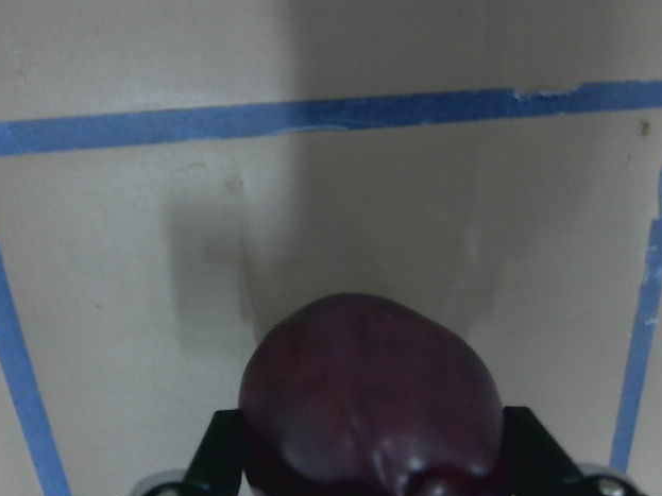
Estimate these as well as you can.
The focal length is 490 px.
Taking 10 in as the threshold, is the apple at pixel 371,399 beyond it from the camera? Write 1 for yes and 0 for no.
0
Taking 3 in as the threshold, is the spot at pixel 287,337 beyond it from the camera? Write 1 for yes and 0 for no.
1
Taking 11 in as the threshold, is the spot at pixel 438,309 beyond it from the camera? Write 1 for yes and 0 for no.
0
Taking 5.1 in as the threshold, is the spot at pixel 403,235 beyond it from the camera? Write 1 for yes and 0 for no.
1
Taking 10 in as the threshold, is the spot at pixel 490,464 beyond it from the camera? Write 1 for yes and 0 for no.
0
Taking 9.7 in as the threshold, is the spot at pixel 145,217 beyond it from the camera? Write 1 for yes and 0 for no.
0
